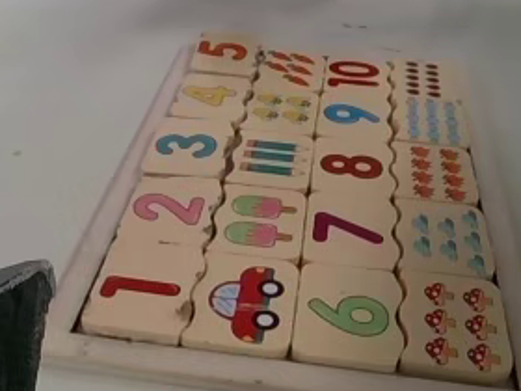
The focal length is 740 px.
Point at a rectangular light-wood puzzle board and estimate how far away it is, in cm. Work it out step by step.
Position in the image: (300, 233)
Edge pixels: (106, 194), (515, 250)
Span in the image = sqrt((515 - 106)^2 + (250 - 194)^2) = 413 px
Physical span: about 12.9 cm
Distance from the camera = focal length * physical span / span in the image = 740 * 12.9 / 413 = 23.1 cm
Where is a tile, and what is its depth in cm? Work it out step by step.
Position in the image: (347, 319)
Edge pixels: (296, 310), (397, 323)
Span in the image = sqrt((397 - 296)^2 + (323 - 310)^2) = 102 px
Physical span: about 2.7 cm
Distance from the camera = focal length * physical span / span in the image = 740 * 2.7 / 102 = 19.6 cm
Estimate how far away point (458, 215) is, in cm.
23.5
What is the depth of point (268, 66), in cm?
31.8
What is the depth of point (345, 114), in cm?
28.5
